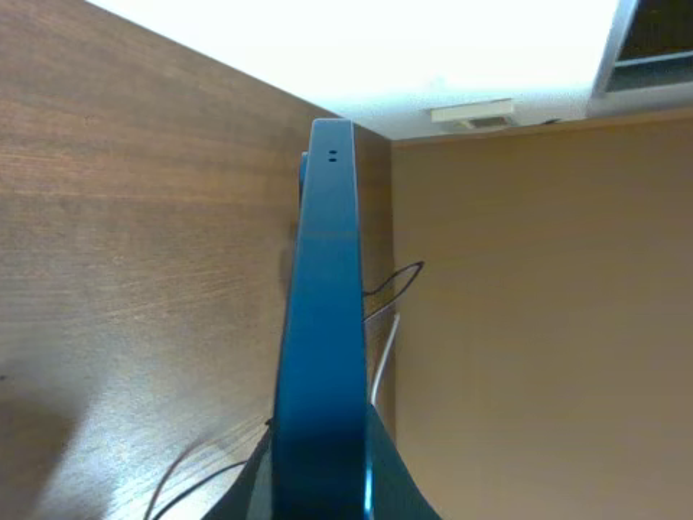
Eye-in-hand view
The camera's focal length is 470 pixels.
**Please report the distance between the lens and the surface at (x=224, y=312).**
Roughly 49.9cm.

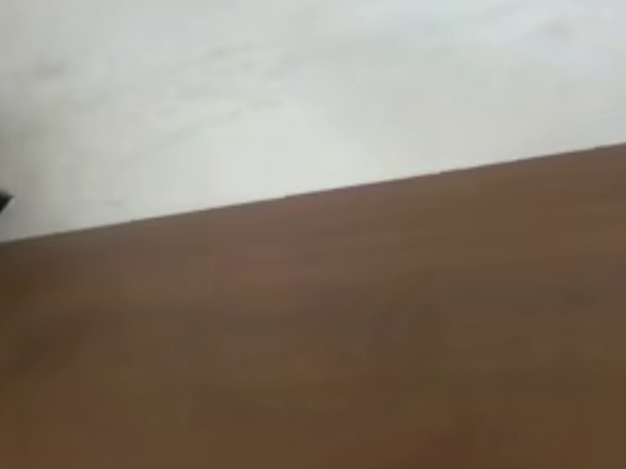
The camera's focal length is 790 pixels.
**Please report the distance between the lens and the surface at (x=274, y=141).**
Roughly 70.8cm.

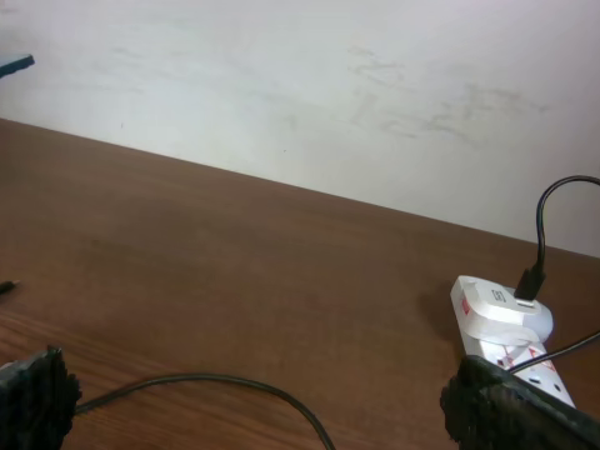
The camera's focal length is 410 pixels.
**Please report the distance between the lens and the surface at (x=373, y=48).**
Roughly 53.2cm.

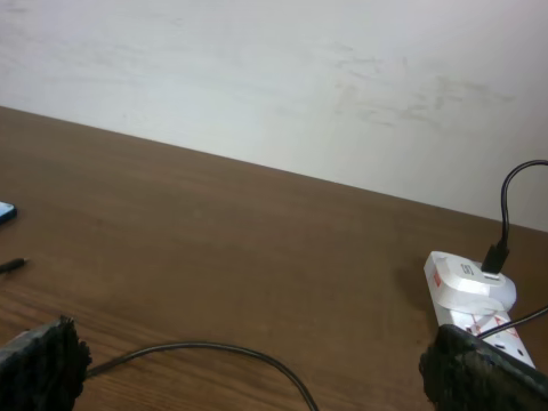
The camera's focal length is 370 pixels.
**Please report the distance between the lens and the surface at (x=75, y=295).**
Roughly 31.5cm.

